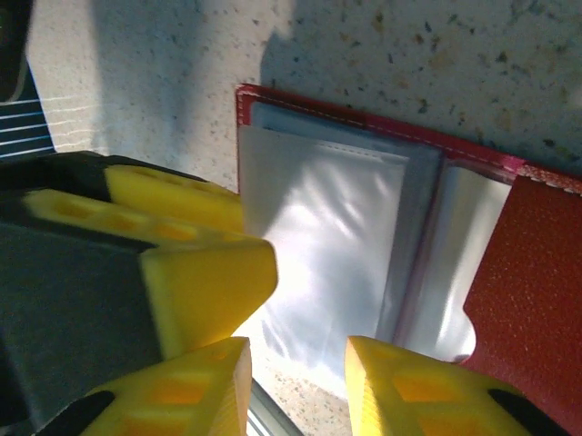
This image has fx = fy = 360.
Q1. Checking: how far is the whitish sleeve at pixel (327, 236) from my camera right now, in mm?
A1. 112 mm

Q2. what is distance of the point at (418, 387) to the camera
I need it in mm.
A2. 71 mm

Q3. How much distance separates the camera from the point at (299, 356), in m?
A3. 0.145 m

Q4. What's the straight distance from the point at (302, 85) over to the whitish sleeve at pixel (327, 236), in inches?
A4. 2.0 in

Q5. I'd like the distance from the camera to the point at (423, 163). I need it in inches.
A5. 3.4 in

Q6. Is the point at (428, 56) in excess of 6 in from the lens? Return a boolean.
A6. False

